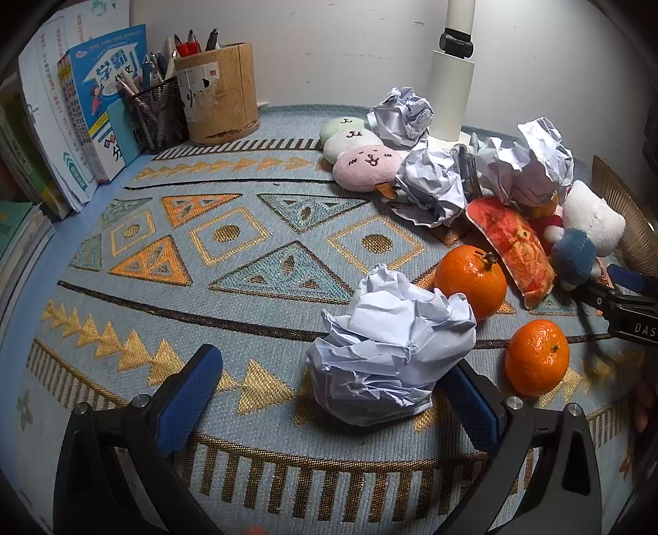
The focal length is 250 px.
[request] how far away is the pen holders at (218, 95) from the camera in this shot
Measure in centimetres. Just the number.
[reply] 21.7
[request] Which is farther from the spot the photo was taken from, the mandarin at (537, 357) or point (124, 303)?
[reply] point (124, 303)
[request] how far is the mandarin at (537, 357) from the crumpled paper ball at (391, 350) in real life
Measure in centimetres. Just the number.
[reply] 8.1
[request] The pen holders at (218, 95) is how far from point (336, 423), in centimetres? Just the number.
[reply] 32.2
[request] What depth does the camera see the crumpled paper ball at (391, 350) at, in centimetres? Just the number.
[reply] 8.0
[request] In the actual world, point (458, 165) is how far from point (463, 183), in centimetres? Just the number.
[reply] 1.5
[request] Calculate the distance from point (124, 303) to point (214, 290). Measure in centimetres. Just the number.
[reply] 7.3
